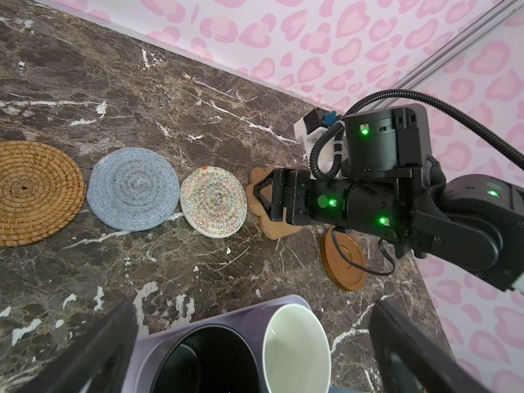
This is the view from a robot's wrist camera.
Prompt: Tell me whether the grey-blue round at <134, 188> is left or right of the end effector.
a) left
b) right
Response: a) left

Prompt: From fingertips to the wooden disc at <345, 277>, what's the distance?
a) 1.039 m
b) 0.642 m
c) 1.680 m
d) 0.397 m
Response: d) 0.397 m

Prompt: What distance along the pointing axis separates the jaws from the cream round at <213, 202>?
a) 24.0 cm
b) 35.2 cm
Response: a) 24.0 cm

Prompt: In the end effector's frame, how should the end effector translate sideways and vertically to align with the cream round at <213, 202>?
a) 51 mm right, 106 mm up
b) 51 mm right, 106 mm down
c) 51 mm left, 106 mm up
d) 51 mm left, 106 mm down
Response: d) 51 mm left, 106 mm down

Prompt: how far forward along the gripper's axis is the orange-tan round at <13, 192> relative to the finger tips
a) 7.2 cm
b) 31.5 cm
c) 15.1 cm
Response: c) 15.1 cm

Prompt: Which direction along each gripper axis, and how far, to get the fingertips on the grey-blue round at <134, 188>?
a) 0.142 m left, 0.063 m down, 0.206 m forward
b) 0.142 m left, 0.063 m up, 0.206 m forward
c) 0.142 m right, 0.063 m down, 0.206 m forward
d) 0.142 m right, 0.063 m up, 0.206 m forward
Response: a) 0.142 m left, 0.063 m down, 0.206 m forward

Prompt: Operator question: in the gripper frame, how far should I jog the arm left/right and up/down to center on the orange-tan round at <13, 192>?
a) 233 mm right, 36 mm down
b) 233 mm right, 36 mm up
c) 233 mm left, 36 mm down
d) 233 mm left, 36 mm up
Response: c) 233 mm left, 36 mm down

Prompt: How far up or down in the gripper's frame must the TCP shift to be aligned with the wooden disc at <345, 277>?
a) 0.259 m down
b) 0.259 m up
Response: a) 0.259 m down

